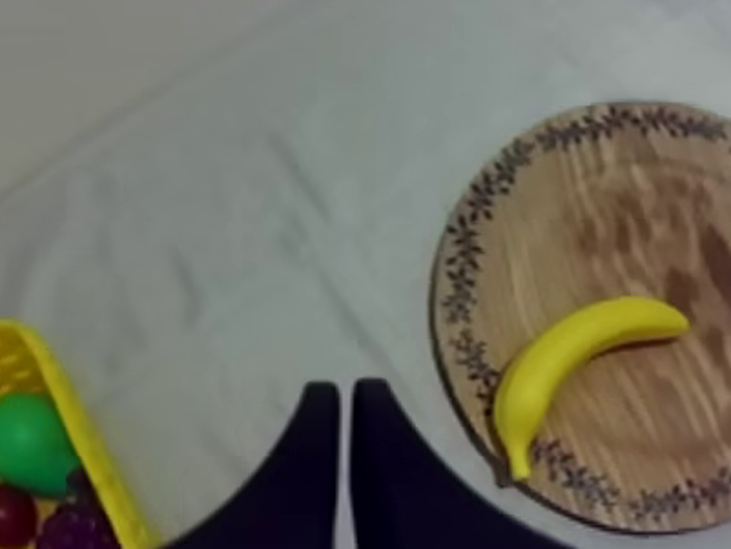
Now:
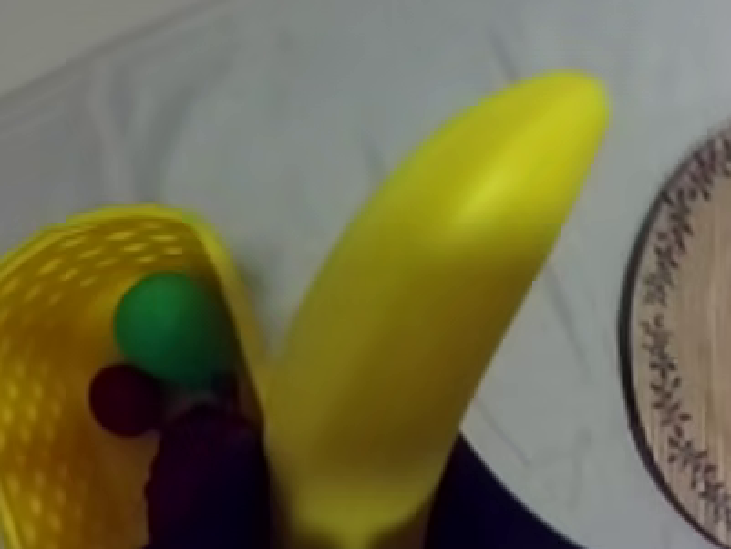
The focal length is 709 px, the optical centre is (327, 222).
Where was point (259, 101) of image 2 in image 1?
[88, 247]
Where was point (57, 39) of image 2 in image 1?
out of view
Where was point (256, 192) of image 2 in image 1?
[95, 323]
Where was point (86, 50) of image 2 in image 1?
out of view
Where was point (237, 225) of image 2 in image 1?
[84, 355]
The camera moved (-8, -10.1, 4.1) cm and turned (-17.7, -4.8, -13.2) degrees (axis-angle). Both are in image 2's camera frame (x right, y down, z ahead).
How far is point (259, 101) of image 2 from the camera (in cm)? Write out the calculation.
In image 1: (88, 247)
Lens distortion: too large to triangulate
Depth ≈ 49.2 cm
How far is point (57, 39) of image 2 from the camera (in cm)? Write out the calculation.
In image 1: out of view, so can't triangulate
Depth ≈ 50.5 cm
